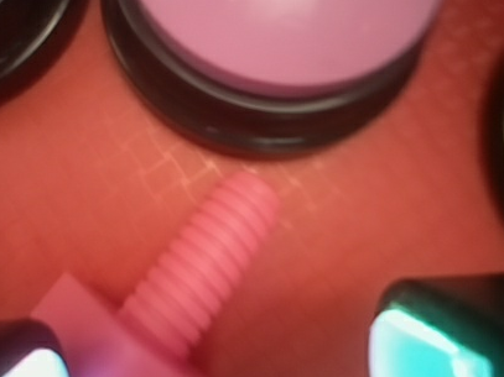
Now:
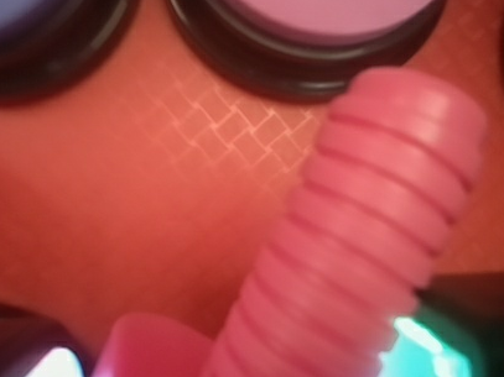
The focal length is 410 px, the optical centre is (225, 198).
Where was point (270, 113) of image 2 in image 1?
[208, 165]
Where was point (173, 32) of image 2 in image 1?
[111, 63]
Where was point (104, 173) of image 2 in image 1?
[8, 212]
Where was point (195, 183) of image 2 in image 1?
[110, 236]
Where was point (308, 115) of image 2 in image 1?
[253, 173]
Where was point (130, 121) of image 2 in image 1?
[47, 156]
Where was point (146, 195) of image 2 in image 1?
[52, 244]
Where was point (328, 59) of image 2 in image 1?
[270, 111]
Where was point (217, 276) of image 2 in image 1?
hidden
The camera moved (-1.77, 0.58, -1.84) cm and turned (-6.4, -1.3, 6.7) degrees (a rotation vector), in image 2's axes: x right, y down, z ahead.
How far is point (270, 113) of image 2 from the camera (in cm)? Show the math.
Same point in image 1: (208, 165)
Lens distortion: small
Corrected for the turn = (208, 165) rotated by (6.4, 1.3, -6.7) degrees = (211, 120)
Shift in x = 211 − 270 = -59 px
Pixels from centre = 211 − 225 = -14 px
Depth = (focal length × move right − pixels from centre × move ahead) ÷ shift = (410 × (-1.77) − (-14) × (-1.84)) ÷ (-59) = (-725.7 − 25.76) ÷ (-59) = -751.46 ÷ (-59) = 12.7 cm
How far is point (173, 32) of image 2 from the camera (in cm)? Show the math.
Same point in image 1: (111, 63)
Lens distortion: small
Corrected for the turn = (111, 63) rotated by (6.4, 1.3, -6.7) degrees = (98, 26)
Shift in x = 98 − 173 = -75 px
Pixels from centre = 98 − 225 = -127 px
Depth = (focal length × move right − pixels from centre × move ahead) ÷ shift = (410 × (-1.77) − (-127) × (-1.84)) ÷ (-75) = (-725.7 − 233.68) ÷ (-75) = -959.38 ÷ (-75) = 12.8 cm
